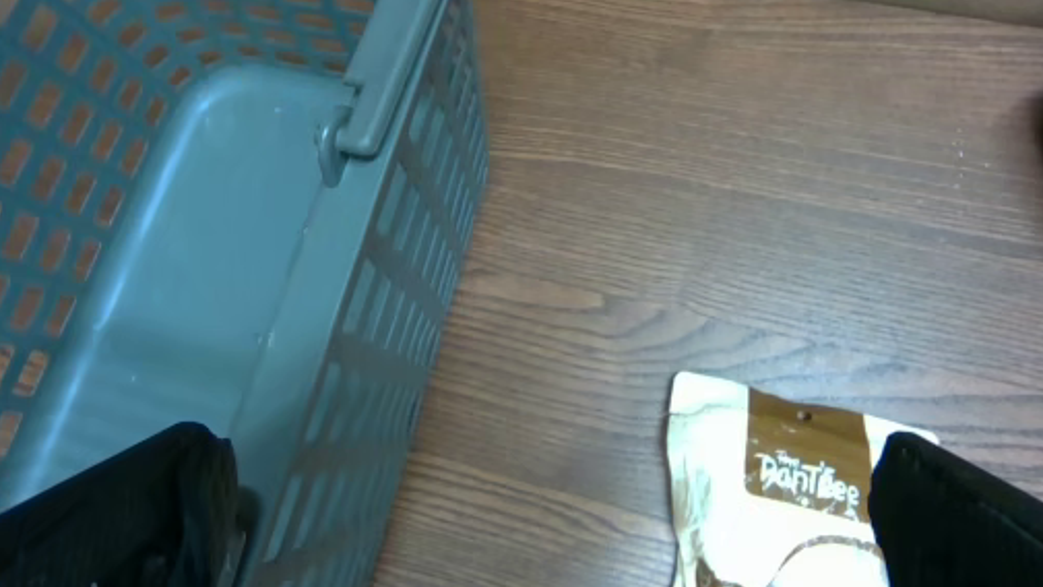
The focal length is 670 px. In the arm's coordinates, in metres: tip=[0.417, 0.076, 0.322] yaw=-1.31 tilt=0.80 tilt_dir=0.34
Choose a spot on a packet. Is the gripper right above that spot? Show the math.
Packet: pixel (771, 455)
Where the gripper would land: (579, 465)
Offset right in the picture ~ 0.106 m
Offset up in the picture ~ 0.006 m
Picture right, in the arm's axes = (cos(yaw), sin(yaw)) = (cos(-1.31), sin(-1.31)) = (0.258, -0.966)
Picture up, in the arm's axes = (-sin(yaw), cos(yaw)) = (0.966, 0.258)
Move = offset right * picture right + offset up * picture up = 0.106 * (0.258, -0.966) + 0.006 * (0.966, 0.258) = (0.033, -0.101) m
Goal = tip + move = (0.417, 0.076) + (0.033, -0.101) = (0.450, -0.025) m
Length of the move = sqrt(0.033**2 + (-0.101)**2) = 0.106 m
Lined up (within 0.02 m)? 0.106 >= 0.02, so no
